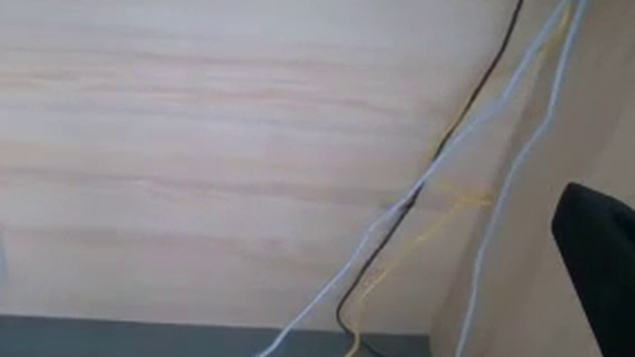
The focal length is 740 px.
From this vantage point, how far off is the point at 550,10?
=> 90.6 cm
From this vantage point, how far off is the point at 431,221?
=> 112.3 cm
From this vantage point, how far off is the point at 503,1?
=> 91.4 cm
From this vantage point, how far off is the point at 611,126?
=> 81.8 cm
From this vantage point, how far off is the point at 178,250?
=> 112.7 cm
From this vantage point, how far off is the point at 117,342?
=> 118.7 cm
